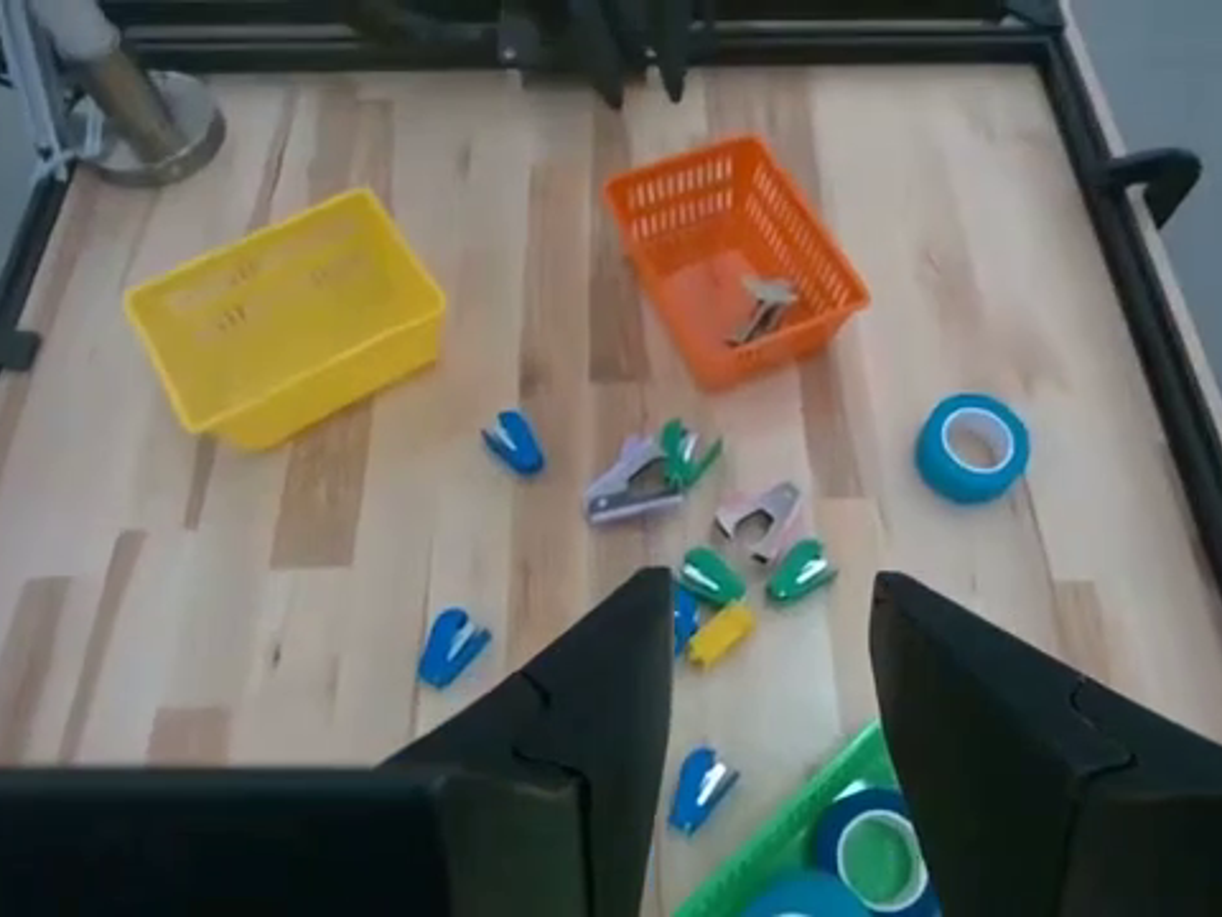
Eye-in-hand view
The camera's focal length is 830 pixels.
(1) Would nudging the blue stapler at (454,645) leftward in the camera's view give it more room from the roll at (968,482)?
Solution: yes
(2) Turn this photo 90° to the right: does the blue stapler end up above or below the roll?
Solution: above
